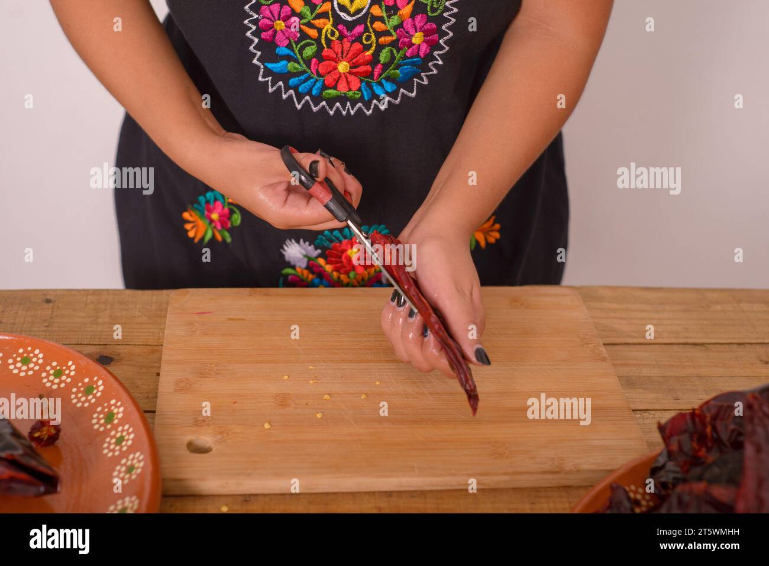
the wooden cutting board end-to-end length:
377 mm.
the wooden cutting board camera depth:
912 mm.
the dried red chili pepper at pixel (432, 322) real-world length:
162 mm.
